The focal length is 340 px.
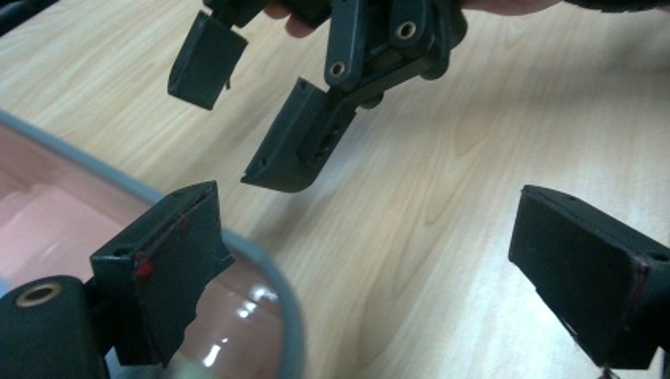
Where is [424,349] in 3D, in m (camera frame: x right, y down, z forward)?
(0.045, 0.081, 0.174)

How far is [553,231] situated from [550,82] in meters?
0.237

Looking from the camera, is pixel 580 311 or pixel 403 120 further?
pixel 403 120

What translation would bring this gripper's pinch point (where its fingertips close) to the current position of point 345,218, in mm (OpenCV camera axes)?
(-3, 11, 103)

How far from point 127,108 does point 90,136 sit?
0.119 feet

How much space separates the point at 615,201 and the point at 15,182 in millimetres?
402

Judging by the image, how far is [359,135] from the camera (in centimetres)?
25.3

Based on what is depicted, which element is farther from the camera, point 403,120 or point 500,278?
point 403,120

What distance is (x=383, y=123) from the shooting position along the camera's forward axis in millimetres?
256

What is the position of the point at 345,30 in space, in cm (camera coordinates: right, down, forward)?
(0.3, -4.8, 10.3)

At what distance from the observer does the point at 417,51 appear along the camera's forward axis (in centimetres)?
9.6

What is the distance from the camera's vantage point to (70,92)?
0.305 meters

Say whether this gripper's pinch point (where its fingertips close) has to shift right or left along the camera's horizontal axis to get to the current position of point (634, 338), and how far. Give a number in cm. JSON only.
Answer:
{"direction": "right", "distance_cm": 4.8}

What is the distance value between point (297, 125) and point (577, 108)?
242mm

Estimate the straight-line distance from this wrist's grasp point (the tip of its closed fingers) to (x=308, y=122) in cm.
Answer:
3.4

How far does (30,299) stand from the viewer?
0.181ft

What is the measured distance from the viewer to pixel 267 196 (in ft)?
0.755

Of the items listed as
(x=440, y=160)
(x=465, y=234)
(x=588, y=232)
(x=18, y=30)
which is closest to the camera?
(x=588, y=232)

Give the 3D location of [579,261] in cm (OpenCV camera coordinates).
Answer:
(5.4, 1.6, 7.5)

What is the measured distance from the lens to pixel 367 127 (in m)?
0.256

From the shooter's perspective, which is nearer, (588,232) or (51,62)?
(588,232)

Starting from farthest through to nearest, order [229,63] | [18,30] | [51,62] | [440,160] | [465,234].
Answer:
[18,30] > [51,62] > [440,160] > [465,234] > [229,63]

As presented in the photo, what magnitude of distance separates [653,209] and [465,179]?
11.0cm

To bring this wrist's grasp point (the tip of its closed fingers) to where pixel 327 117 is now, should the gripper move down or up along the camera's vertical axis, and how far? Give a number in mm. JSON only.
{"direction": "up", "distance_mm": 31}

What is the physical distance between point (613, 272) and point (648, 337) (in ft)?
0.043

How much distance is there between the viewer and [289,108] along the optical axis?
0.108 meters

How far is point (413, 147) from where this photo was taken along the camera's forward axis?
243 mm
